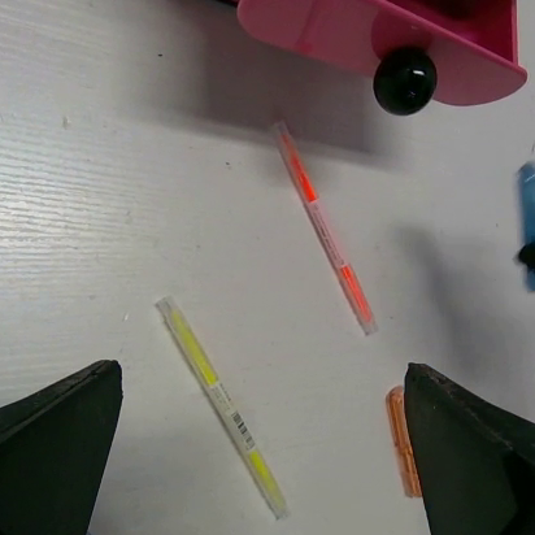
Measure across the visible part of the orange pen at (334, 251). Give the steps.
Actual span ≈ 15.3 cm
Edge pixels: (275, 123), (372, 333)
Span in the image = sqrt((372 - 275)^2 + (333 - 123)^2) = 231 px
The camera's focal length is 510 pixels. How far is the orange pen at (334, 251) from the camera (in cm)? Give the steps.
Depth = focal length * actual span / span in the image = 510 * 15.3 / 231 = 33.8 cm
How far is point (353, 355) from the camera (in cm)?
35.4
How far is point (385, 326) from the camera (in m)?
0.372
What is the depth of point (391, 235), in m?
0.378
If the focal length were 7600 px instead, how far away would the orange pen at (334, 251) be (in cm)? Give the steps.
Depth = focal length * actual span / span in the image = 7600 * 15.3 / 231 = 503.4 cm
